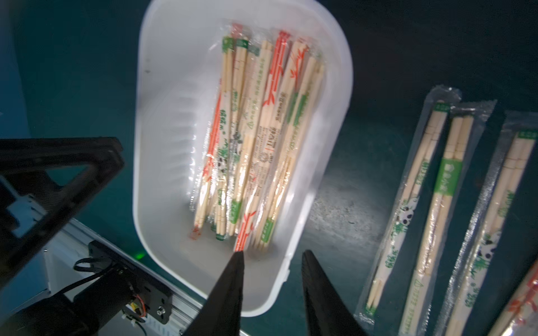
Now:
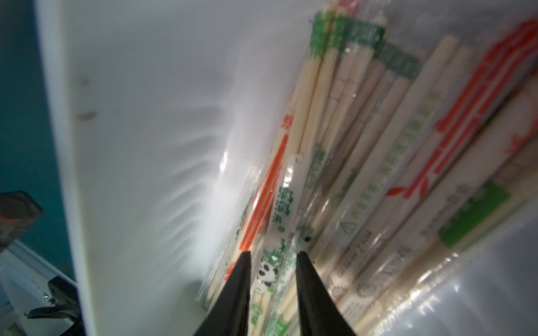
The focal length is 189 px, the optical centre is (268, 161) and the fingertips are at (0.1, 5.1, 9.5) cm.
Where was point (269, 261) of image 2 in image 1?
[221, 154]
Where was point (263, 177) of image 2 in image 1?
[215, 110]
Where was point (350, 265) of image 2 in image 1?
[257, 148]
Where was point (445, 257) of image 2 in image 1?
[290, 131]
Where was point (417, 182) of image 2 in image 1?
[269, 96]
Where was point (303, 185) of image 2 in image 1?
[230, 108]
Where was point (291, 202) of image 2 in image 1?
[226, 117]
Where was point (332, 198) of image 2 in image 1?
[243, 114]
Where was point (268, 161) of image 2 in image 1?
[216, 102]
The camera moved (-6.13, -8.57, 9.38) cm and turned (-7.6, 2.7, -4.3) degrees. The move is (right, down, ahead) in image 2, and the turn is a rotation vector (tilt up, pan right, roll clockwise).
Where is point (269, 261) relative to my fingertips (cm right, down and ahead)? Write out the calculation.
In image 1: (221, 154)
Lens distortion: small
Corrected for the turn = (221, 154) rotated by (7.6, -2.7, 4.3) degrees = (212, 124)
Shift in y = 124 - 261 = -137 px
Pixels from centre = 124 - 161 = -37 px
Depth = (focal length * move down - pixels from centre * move ahead) / shift = (189 * (-8.57) - (-37) * 9.38) / (-137) = (-1619.73 - (-347.06)) / (-137) = -1272.67 / (-137) = 9.3 cm
Right of the camera: about 0.1 cm
Down from the camera: about 4.6 cm
Offset = (right, down, depth) - fingertips = (0.1, 4.6, 9.3) - (0.1, 5.1, 9.5) = (0.0, -0.5, -0.2) cm
Would the fingertips close on that exact spot? yes
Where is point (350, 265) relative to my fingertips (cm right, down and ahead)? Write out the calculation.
In image 1: (257, 148)
Lens distortion: small
Corrected for the turn = (257, 148) rotated by (7.6, -2.7, 4.3) degrees = (250, 121)
Shift in y = 121 - 265 = -144 px
Pixels from centre = 121 - 161 = -40 px
Depth = (focal length * move down - pixels from centre * move ahead) / shift = (189 * (-8.57) - (-40) * 9.38) / (-144) = (-1619.73 - (-375.2)) / (-144) = -1244.53 / (-144) = 8.6 cm
Right of the camera: about 3.7 cm
Down from the camera: about 4.4 cm
Offset = (right, down, depth) - fingertips = (3.7, 4.4, 8.6) - (0.1, 5.1, 9.5) = (3.6, -0.7, -0.9) cm
Would the fingertips close on that exact spot? maybe
